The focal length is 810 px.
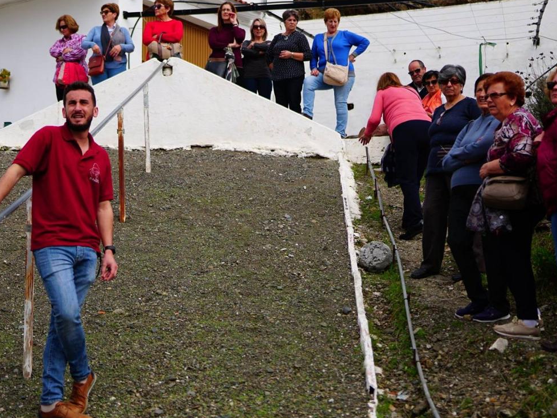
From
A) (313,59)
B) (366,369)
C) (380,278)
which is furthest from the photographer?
(313,59)

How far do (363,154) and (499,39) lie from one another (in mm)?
4656

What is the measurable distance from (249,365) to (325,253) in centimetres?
200

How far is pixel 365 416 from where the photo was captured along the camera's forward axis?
14.8ft

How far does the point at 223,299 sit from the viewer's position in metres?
5.87

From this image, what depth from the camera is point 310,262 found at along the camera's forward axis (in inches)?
260

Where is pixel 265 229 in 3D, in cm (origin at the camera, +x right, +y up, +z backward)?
(-11, -18, -727)

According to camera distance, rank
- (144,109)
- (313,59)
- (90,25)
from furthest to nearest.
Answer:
(90,25) > (313,59) > (144,109)

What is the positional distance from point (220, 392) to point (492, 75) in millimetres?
2714

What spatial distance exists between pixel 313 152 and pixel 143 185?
7.69 ft

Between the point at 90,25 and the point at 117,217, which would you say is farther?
the point at 90,25

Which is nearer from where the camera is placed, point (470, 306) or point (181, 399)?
point (181, 399)

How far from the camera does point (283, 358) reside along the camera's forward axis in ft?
16.7

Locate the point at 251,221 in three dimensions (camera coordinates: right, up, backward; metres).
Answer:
(-0.25, -0.11, -7.45)

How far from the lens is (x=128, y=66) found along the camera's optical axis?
1222 centimetres

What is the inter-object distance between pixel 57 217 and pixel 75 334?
0.62 m

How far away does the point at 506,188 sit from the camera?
4943mm

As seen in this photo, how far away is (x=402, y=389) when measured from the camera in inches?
194

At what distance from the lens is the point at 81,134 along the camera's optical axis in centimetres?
436

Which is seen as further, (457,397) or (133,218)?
(133,218)

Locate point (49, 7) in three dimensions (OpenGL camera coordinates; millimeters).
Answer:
(-3905, 3427, -13642)

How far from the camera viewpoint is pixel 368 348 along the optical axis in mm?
5179

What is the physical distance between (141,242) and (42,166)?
105 inches
